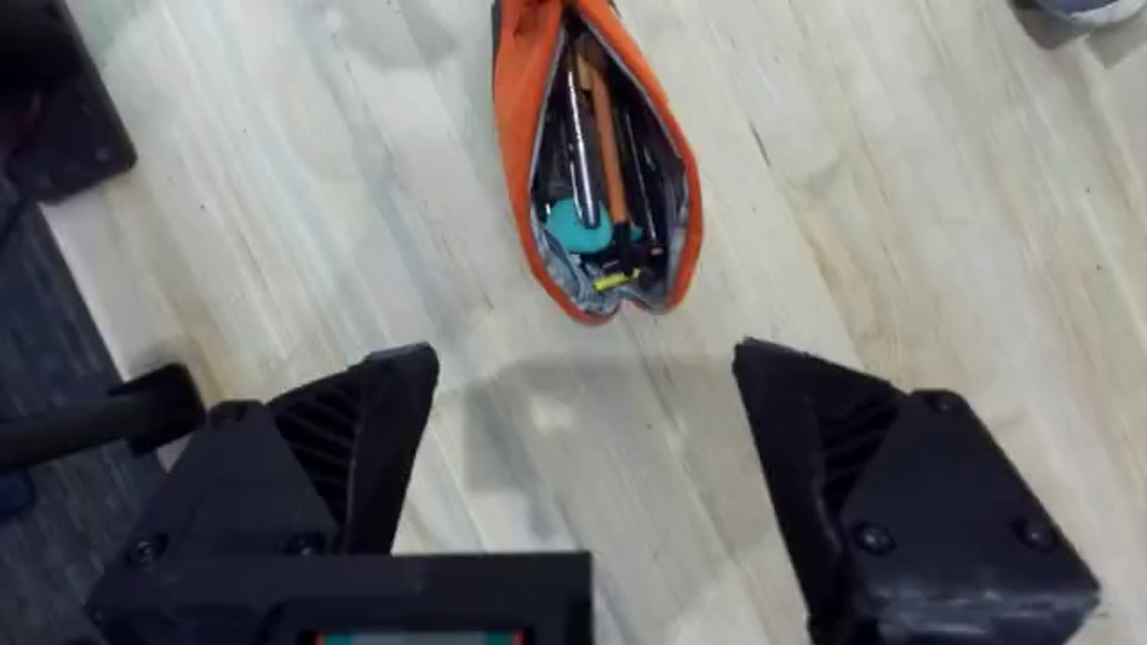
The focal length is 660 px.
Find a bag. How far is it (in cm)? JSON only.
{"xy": [595, 154], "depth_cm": 40.3}
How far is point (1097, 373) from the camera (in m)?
0.448
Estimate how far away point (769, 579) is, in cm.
44.1
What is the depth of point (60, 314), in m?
1.149
